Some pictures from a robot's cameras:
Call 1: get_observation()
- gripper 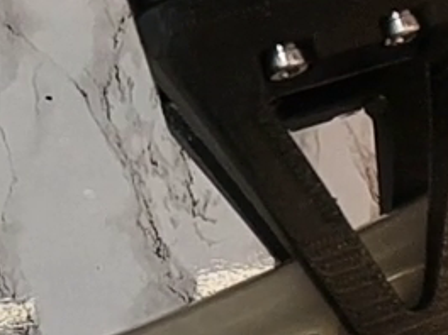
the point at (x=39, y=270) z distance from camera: 26.9 cm
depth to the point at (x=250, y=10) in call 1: 8.8 cm
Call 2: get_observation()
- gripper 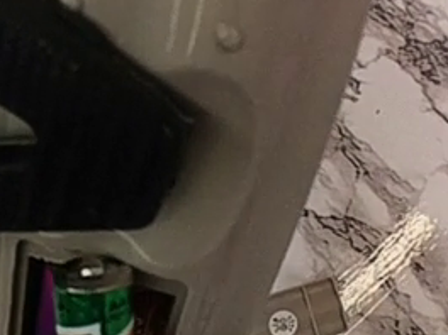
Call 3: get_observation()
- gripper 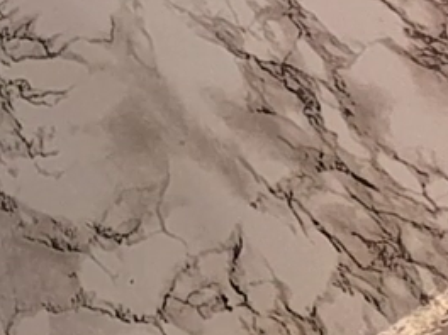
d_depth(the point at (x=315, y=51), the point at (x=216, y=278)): 4.5 cm
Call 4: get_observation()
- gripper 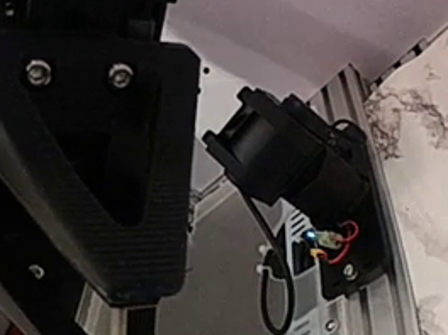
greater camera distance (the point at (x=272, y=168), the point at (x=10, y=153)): The point at (x=272, y=168)
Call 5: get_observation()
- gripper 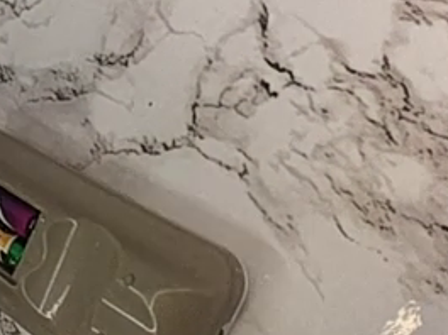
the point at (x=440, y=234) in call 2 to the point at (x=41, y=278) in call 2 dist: 19.7 cm
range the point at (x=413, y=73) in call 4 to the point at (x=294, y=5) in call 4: 15.7 cm
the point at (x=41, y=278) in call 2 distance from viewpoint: 8.0 cm
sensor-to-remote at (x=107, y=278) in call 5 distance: 14.3 cm
